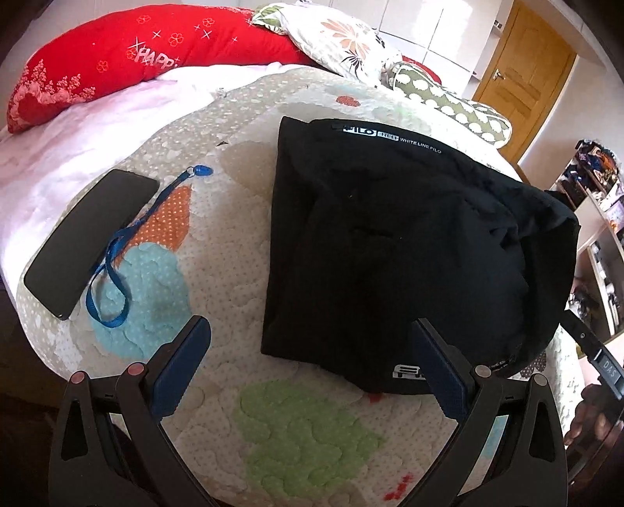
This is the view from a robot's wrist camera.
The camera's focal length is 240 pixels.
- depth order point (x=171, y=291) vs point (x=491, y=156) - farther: point (x=491, y=156)
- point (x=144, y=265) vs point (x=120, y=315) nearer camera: point (x=120, y=315)
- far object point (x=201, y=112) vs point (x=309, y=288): point (x=201, y=112)
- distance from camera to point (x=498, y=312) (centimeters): 16.0
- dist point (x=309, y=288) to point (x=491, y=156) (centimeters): 60.6
